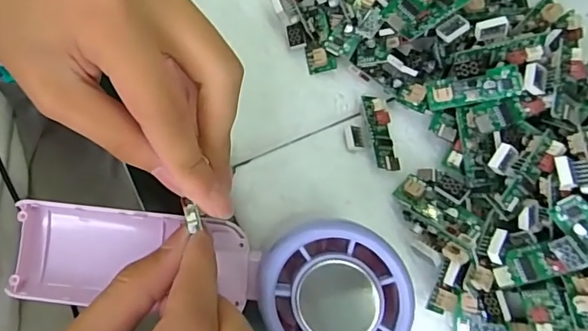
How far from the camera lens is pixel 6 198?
0.30 metres

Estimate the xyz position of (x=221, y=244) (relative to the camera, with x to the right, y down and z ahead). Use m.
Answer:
(-0.032, 0.033, 0.208)

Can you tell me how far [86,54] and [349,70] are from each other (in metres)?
0.15

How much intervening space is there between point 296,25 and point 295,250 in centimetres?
12.3

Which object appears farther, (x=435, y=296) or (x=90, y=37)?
(x=435, y=296)

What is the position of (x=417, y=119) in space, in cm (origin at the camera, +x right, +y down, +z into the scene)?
(6.2, -2.5, 27.4)

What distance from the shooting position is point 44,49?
16.9 cm

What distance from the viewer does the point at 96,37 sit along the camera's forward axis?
6.00 inches

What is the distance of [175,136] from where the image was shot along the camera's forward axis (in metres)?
0.17

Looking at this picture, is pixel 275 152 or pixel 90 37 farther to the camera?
pixel 275 152

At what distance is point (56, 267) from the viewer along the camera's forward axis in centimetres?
21.3

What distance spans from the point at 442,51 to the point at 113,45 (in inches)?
6.87

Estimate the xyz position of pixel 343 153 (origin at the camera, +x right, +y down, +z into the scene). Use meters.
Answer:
(0.023, -0.007, 0.264)

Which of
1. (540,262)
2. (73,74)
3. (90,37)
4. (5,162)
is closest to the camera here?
(90,37)

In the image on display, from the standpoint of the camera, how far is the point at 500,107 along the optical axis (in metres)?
0.25

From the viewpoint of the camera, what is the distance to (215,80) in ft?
0.58

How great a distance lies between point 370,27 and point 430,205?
90mm

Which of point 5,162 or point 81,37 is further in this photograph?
point 5,162

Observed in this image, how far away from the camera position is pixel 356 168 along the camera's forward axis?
0.861ft

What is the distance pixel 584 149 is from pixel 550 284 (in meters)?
0.06

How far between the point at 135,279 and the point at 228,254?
0.137 ft

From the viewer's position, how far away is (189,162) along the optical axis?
17.5 cm

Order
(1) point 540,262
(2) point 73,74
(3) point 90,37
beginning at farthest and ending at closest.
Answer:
(1) point 540,262 > (2) point 73,74 > (3) point 90,37
